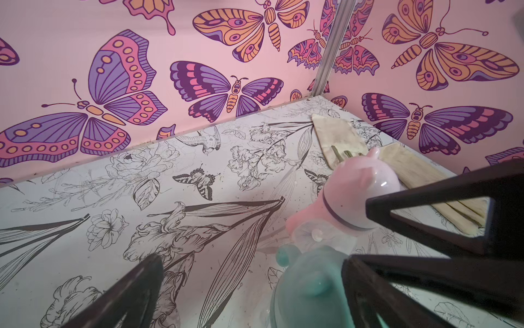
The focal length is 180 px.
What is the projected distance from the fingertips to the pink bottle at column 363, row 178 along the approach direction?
8.6 cm
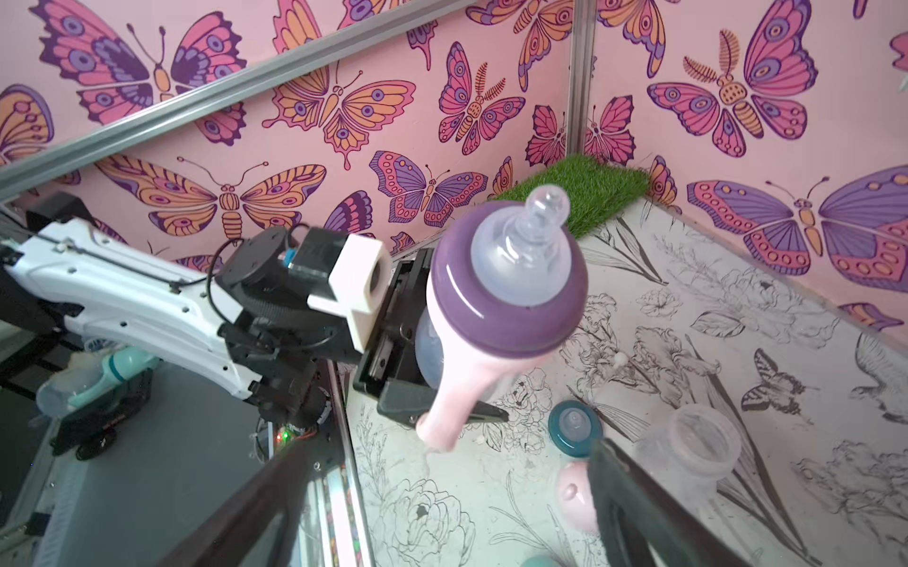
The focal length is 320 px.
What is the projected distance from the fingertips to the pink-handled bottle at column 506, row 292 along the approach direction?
3.2 cm
